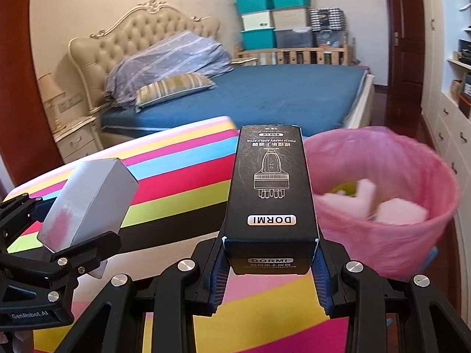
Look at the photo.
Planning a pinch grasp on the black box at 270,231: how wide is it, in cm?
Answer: Around 3.8 cm across.
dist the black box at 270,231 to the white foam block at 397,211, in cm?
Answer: About 22.0 cm, straight-line.
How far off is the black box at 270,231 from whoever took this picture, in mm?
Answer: Close to 89 mm.
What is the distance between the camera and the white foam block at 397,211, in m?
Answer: Estimated at 0.242 m.
